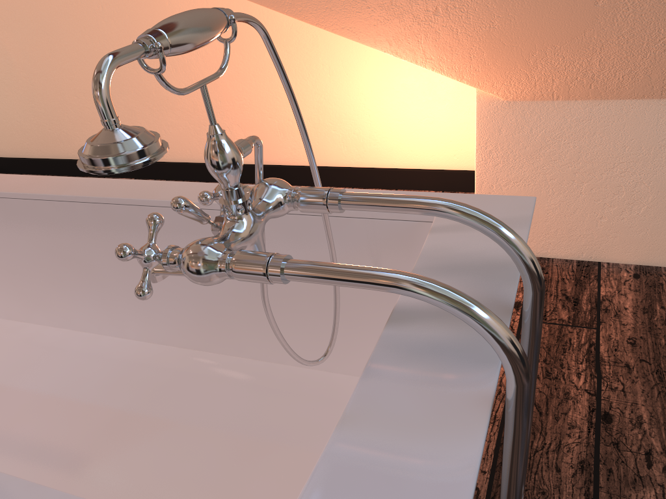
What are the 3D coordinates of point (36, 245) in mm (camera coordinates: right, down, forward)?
(-690, -62, 1339)

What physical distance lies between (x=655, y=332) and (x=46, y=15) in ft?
9.61

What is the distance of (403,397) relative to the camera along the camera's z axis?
1.95 ft

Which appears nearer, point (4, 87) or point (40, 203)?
point (40, 203)

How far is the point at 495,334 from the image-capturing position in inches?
19.7

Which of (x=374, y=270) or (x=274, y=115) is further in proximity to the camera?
(x=274, y=115)

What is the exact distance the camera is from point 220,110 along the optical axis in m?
2.75

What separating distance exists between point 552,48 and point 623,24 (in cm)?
17

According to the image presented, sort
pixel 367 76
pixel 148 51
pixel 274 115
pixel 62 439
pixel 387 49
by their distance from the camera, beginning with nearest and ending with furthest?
1. pixel 148 51
2. pixel 62 439
3. pixel 387 49
4. pixel 367 76
5. pixel 274 115

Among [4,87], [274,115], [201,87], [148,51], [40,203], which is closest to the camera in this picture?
[148,51]

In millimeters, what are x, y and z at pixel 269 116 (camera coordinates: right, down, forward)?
(-295, -726, 2683)

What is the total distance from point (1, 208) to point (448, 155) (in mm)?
1756

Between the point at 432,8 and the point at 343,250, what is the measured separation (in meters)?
0.77

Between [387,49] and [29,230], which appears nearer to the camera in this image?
[29,230]

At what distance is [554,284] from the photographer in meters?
1.86

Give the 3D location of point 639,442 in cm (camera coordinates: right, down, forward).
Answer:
(70, 39, 132)

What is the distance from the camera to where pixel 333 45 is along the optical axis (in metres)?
2.38

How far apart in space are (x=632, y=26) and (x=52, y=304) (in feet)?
5.11

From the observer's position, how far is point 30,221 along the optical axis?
1.29 m

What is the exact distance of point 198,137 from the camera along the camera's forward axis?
2895 mm

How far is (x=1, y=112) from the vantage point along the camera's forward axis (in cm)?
327

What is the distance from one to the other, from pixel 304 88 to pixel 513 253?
2.10 meters

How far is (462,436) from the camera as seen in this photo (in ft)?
1.79
